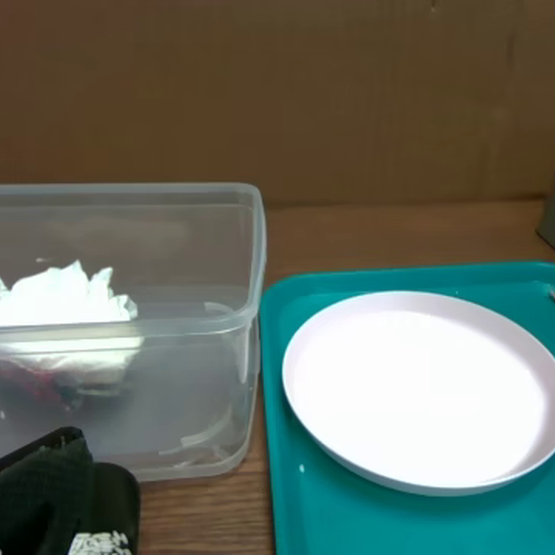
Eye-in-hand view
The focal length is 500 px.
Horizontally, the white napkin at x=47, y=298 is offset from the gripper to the left.
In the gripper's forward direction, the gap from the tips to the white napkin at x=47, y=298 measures 21.5 centimetres.
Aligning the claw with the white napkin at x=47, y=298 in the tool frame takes 18.7 centimetres left and 8.2 centimetres down.
